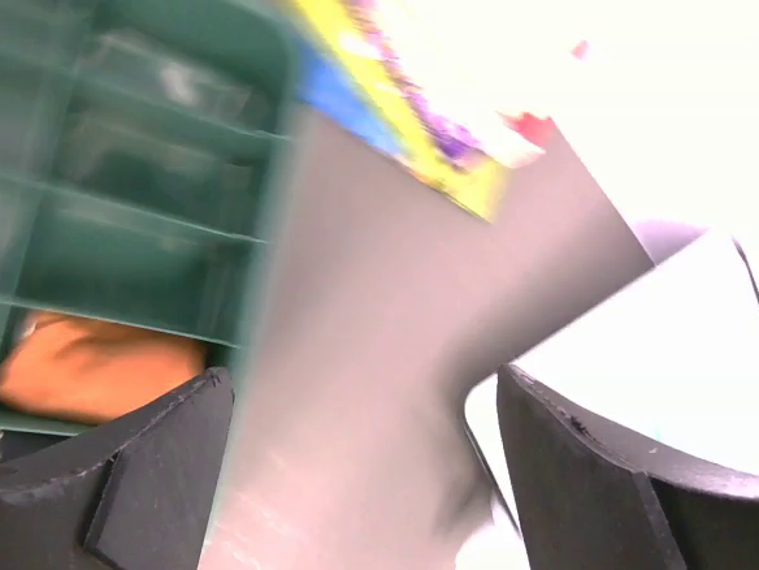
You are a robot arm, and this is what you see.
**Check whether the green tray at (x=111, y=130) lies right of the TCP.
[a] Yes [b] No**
b

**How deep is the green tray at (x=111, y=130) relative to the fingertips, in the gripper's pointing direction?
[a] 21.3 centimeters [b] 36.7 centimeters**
a

